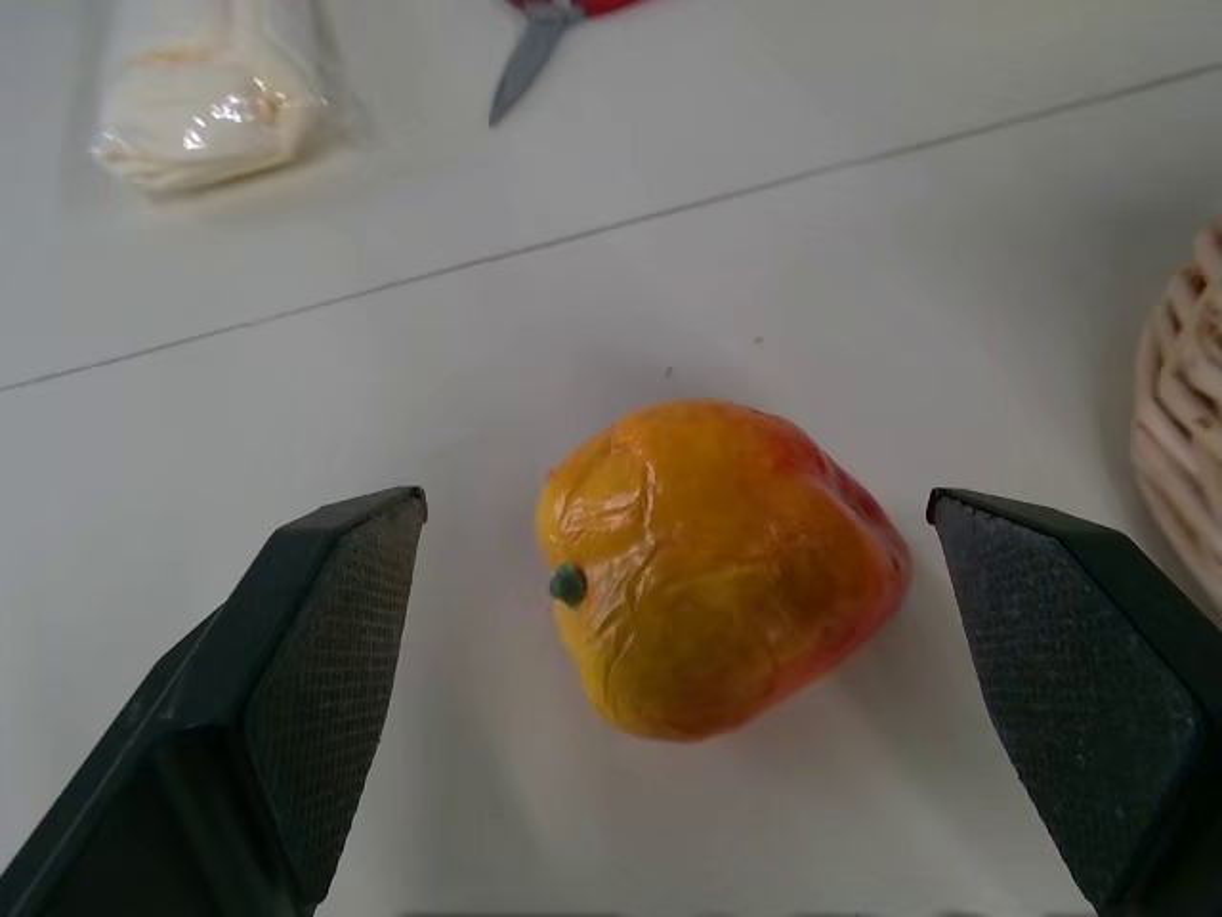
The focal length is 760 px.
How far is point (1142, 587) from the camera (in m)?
0.069
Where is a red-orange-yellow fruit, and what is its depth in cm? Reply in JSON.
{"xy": [716, 570], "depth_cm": 11.4}
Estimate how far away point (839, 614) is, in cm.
11.8
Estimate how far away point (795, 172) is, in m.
0.239
